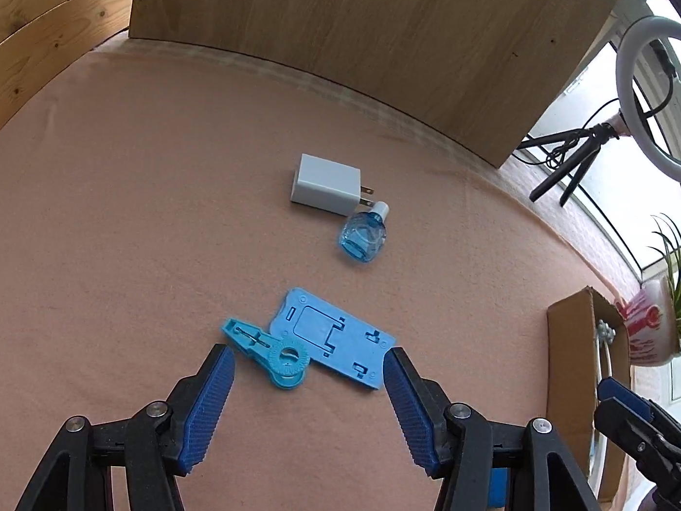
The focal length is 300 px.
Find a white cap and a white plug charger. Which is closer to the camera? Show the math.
White cap: at (379, 207), depth ≈ 22.4 cm
White plug charger: at (327, 185), depth ≈ 20.3 cm
Depths: 20.3 < 22.4
Closer to the camera: white plug charger
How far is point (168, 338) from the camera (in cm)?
15.5
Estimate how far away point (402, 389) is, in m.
0.09
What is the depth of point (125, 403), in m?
0.13
